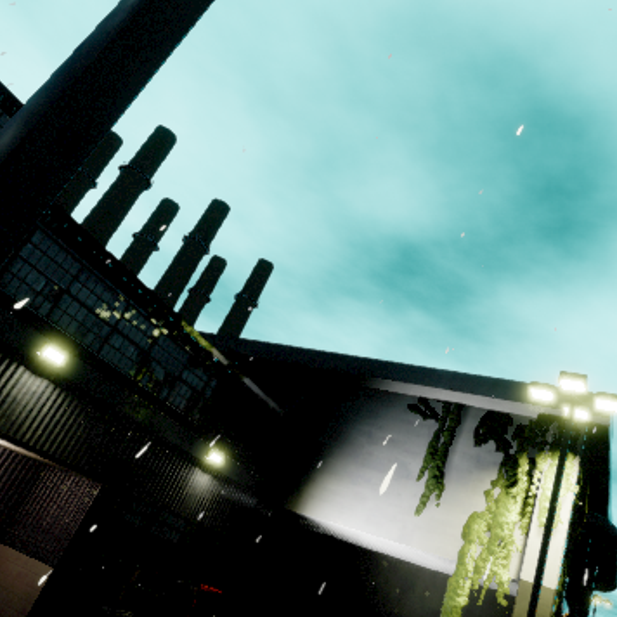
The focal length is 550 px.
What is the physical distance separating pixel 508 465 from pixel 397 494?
147 inches

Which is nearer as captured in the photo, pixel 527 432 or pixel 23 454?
pixel 23 454

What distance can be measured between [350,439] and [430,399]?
3183 millimetres

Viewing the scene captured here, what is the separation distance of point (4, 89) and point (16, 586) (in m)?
11.2

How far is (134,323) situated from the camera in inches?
558

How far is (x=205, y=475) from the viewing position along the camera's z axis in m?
16.4

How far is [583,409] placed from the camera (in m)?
14.7

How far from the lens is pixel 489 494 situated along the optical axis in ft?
53.2

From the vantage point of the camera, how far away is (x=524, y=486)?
1587 centimetres

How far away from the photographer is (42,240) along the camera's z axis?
40.1ft

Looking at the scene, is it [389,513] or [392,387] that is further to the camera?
[392,387]

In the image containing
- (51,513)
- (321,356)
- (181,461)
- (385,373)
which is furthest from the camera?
(321,356)

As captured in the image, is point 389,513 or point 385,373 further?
point 385,373

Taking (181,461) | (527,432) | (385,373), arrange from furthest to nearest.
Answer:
1. (385,373)
2. (527,432)
3. (181,461)

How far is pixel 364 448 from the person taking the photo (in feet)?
62.7

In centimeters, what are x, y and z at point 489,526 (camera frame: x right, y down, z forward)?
(550, 660, 1571)

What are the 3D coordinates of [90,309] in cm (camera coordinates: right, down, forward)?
(-466, 10, 1321)

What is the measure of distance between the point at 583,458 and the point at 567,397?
2.15 metres

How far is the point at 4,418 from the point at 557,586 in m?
13.7

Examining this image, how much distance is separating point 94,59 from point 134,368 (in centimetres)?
1292

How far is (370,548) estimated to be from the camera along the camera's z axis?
20871 mm

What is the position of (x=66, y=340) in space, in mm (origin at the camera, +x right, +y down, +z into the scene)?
(-4948, 756, 12647)

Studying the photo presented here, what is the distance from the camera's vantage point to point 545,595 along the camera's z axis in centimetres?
1364
